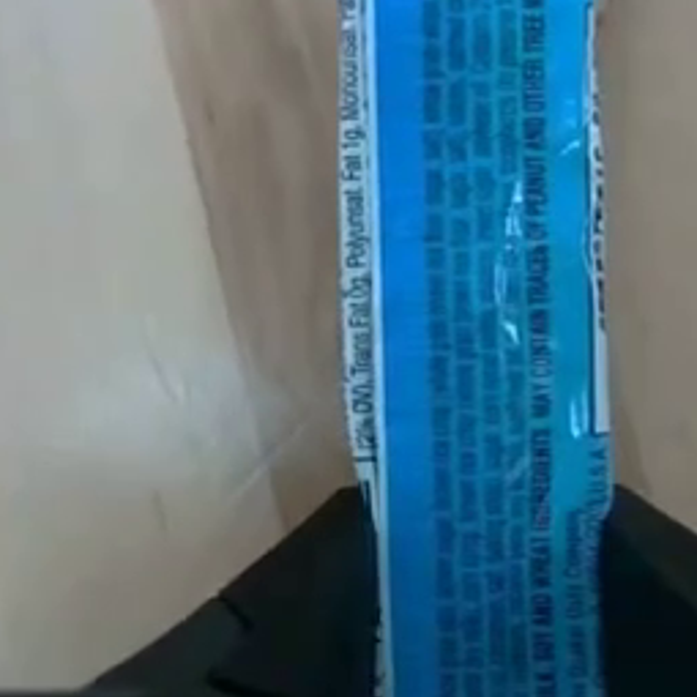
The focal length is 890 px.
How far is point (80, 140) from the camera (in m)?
0.12
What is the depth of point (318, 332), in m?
0.11
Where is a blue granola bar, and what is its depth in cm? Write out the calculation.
Position in the image: (476, 288)
Edges: (343, 350), (605, 342)
Apparent span = √((605 − 343)² + (350 − 342)²) = 262 px
True span ≈ 2.9 cm
Distance = focal length × true span ÷ apparent span = 890 × 2.9 ÷ 262 = 9.9 cm
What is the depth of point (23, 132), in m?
0.12
